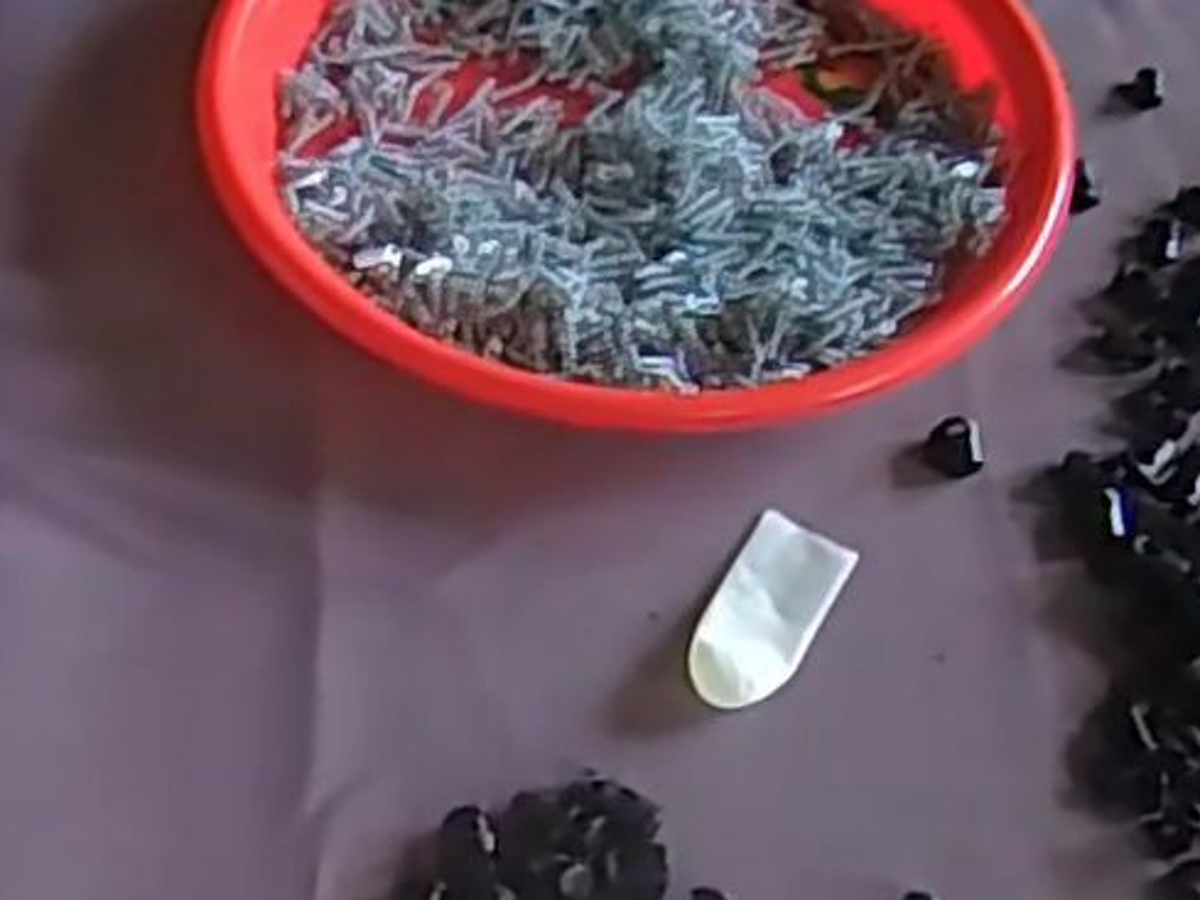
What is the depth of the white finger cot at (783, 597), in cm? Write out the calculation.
Edges: (810, 530), (711, 707)
Actual size ~ 4.9 cm
Size in pixels = sqrt((810 - 711)**2 + (707 - 530)**2) = 203 px
Focal length ~ 1610 px
Depth = focal length * actual size / size in pixels = 1610 * 4.9 / 203 = 38.9 cm
